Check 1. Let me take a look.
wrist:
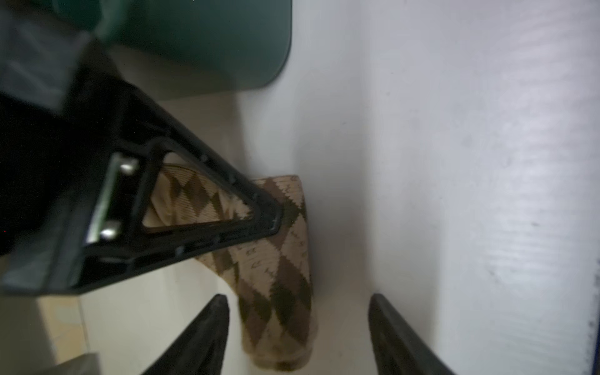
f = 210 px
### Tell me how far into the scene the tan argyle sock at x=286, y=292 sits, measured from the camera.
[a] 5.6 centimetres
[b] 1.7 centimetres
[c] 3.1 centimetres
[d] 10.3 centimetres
d

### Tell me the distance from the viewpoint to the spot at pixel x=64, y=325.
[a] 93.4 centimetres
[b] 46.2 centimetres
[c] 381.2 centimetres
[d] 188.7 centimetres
b

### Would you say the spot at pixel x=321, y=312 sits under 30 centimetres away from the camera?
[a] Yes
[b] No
a

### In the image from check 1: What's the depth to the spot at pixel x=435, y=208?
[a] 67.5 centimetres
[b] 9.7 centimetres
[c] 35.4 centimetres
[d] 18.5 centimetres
b

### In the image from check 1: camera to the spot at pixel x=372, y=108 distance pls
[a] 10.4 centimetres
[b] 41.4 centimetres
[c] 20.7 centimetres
a

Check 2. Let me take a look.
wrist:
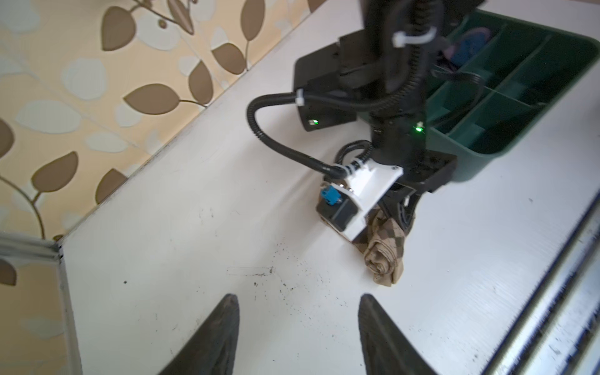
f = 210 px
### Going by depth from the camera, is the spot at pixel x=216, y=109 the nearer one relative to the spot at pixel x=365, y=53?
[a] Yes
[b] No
b

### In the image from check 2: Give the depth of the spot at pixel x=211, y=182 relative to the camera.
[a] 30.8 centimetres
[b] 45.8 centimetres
b

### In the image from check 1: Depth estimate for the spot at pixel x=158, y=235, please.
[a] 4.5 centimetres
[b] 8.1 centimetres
b

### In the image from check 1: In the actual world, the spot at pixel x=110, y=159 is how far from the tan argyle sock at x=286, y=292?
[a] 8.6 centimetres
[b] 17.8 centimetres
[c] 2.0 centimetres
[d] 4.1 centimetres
a

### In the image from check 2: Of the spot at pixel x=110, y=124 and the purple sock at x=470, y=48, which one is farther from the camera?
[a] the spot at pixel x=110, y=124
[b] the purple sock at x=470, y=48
a

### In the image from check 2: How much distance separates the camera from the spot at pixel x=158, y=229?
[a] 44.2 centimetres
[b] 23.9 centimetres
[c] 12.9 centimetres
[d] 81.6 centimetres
a

